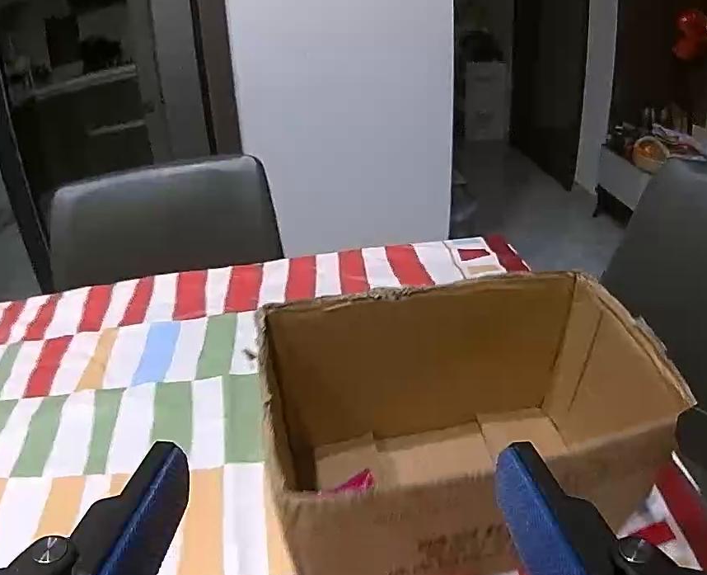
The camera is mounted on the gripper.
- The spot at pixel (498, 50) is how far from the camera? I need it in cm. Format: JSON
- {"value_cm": 326.8}
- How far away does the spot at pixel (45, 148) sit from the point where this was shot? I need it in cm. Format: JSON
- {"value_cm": 293.6}
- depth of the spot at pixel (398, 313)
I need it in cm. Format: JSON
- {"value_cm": 33.3}
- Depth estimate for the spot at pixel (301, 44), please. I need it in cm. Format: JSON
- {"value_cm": 120.7}
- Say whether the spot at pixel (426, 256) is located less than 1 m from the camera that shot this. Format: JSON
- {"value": true}
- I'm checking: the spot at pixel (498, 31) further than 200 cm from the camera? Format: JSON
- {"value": true}
